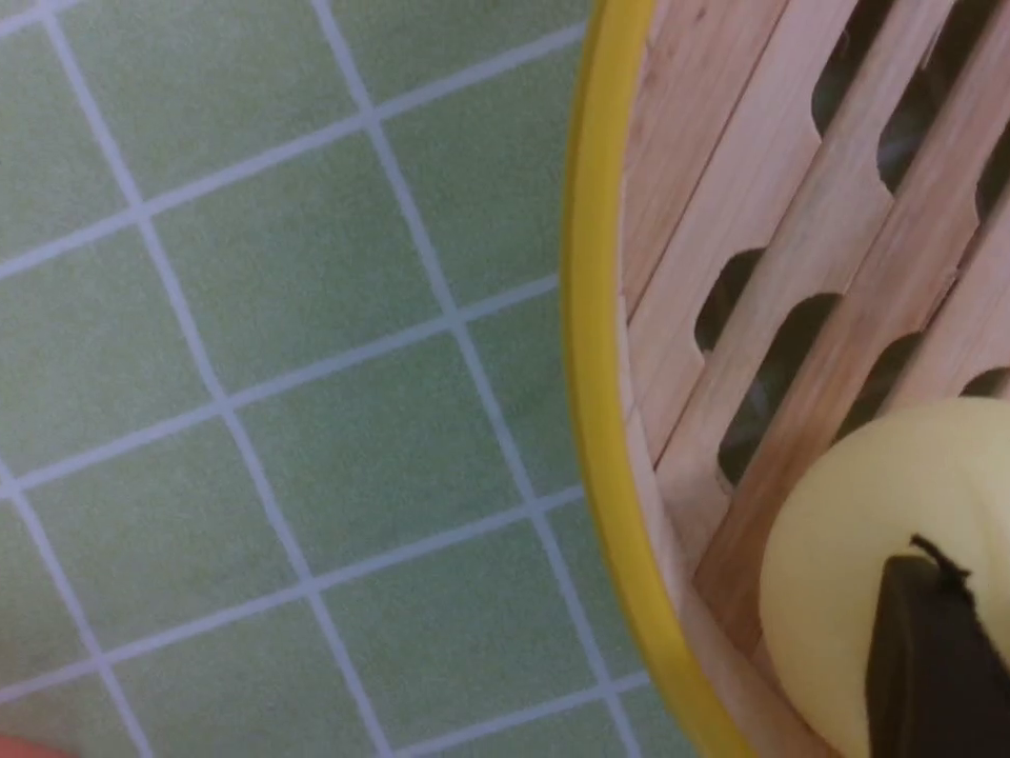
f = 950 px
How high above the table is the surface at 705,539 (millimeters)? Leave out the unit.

31

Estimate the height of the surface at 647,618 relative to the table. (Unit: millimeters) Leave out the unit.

64

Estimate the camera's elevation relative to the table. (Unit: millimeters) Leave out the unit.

173

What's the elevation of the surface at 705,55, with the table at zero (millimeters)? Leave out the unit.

32

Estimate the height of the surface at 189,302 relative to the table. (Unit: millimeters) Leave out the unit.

0

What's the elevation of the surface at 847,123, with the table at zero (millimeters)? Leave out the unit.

27

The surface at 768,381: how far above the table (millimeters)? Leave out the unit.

26

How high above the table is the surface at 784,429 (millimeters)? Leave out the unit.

30

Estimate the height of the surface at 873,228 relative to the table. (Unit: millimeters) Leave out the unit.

29

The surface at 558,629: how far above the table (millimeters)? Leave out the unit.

0

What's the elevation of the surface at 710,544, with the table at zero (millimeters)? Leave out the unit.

31

